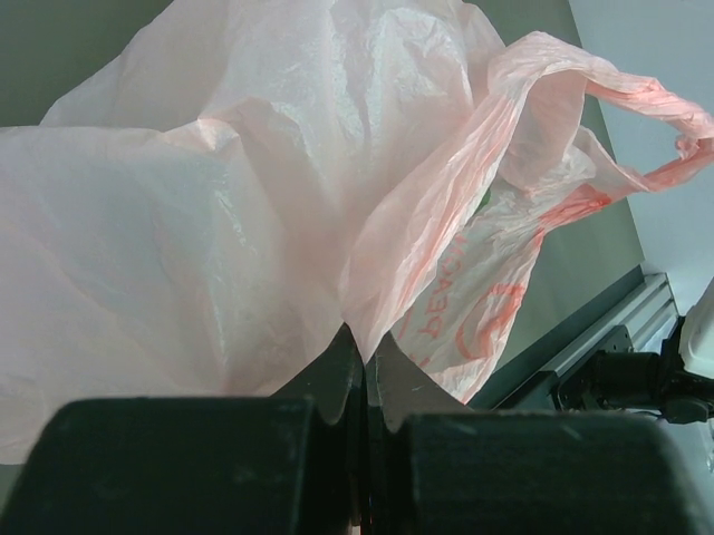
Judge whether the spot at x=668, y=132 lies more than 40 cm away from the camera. Yes
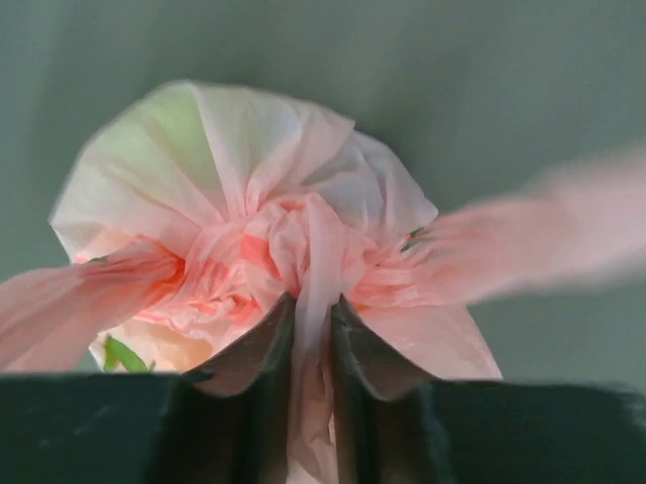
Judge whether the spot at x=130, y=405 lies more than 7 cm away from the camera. No
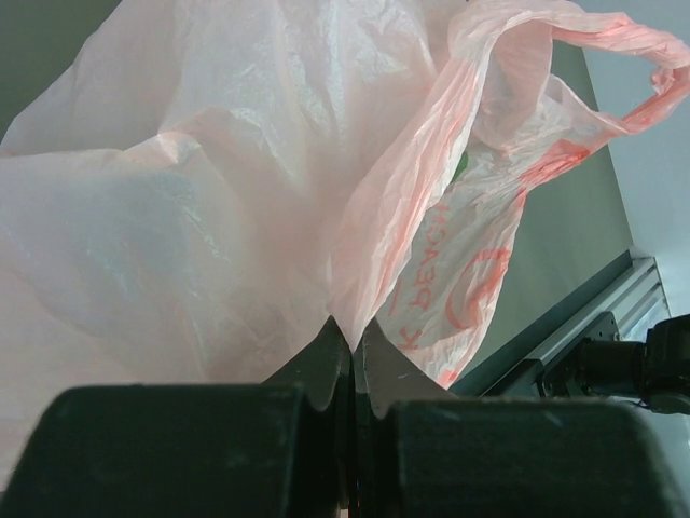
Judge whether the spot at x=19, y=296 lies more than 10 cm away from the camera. Yes
